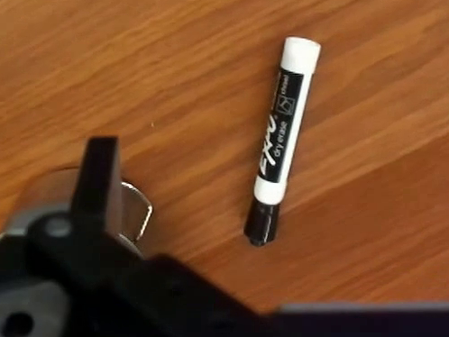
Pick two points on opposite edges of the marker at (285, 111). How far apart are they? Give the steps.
True span ≈ 12.4 cm
Endpoints: (253, 244), (304, 38)
Span in the image = √((304 - 253)² + (244 - 38)²) = 212 px
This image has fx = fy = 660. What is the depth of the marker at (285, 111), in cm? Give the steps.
Depth = focal length · true span / span in the image = 660 · 12.4 / 212 = 38.6 cm
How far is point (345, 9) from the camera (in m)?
0.355
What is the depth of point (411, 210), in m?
0.386
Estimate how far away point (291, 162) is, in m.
0.380
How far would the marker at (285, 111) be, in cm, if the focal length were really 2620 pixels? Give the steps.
Depth = focal length · true span / span in the image = 2620 · 12.4 / 212 = 153.2 cm
